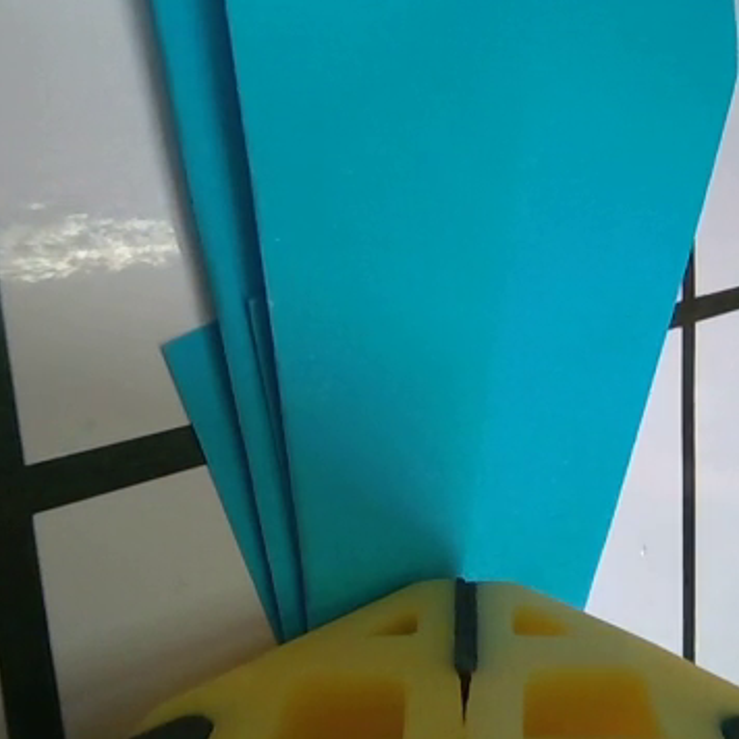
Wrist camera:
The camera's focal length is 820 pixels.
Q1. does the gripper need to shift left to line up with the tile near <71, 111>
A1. Yes

